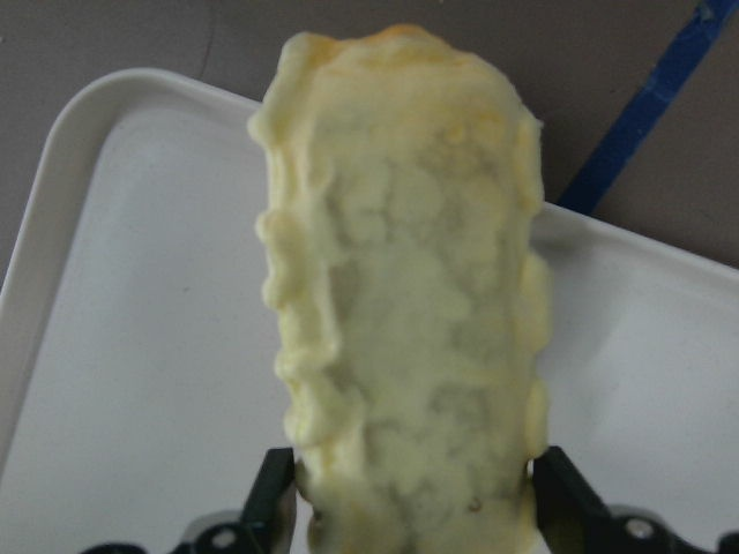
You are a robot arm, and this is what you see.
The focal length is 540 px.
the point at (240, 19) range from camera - 172 mm.
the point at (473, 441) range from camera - 123 mm.
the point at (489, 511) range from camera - 125 mm.
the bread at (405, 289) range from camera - 118 mm.
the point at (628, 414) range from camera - 161 mm.
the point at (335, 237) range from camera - 118 mm.
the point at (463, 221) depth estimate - 117 mm.
